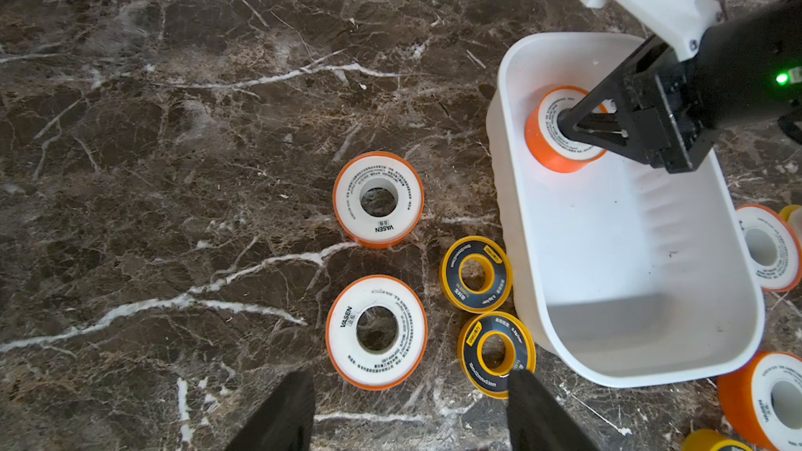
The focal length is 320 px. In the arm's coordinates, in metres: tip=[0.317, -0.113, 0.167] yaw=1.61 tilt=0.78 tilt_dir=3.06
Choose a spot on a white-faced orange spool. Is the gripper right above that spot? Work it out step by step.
White-faced orange spool: pixel (377, 331)
Spot straight below the gripper: (386, 343)
Error right in the picture ≈ -0.007 m
Error up in the picture ≈ 0.007 m
Picture right, in the arm's axes = (cos(yaw), sin(yaw)) = (cos(1.61), sin(1.61)) = (-0.039, 0.999)
Picture up, in the arm's axes = (-sin(yaw), cos(yaw)) = (-0.999, -0.039)
Move = error right · picture right + error up · picture up = -0.007 · (-0.039, 0.999) + 0.007 · (-0.999, -0.039) = (-0.007, -0.007) m
Target = tip + move = (0.317, -0.113) + (-0.007, -0.007) = (0.310, -0.120) m
Distance to move = √((-0.007)² + (-0.007)²) = 0.010 m
Lined up (within 0.02 m)? 0.010 < 0.02, so yes
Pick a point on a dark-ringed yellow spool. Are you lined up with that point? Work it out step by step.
Dark-ringed yellow spool: pixel (496, 355)
Spot straight below the gripper: (386, 343)
Error right in the picture ≈ 0.087 m
Error up in the picture ≈ -0.010 m
Picture right, in the arm's axes = (cos(yaw), sin(yaw)) = (cos(1.61), sin(1.61)) = (-0.039, 0.999)
Picture up, in the arm's axes = (-sin(yaw), cos(yaw)) = (-0.999, -0.039)
Move = error right · picture right + error up · picture up = 0.087 · (-0.039, 0.999) + (-0.010) · (-0.999, -0.039) = (0.007, 0.087) m
Target = tip + move = (0.317, -0.113) + (0.007, 0.087) = (0.324, -0.026) m
Distance to move = √(0.007² + 0.087²) = 0.087 m
Lined up (within 0.02 m)? 0.087 ≥ 0.02, so no
